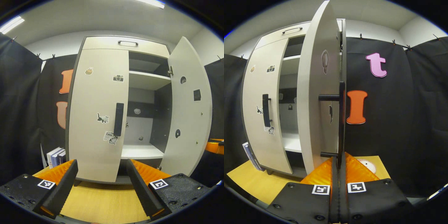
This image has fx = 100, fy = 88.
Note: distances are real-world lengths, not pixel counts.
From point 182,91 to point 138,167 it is 43.9cm.
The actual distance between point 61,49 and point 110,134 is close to 127.4cm.
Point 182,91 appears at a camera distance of 37.4cm.
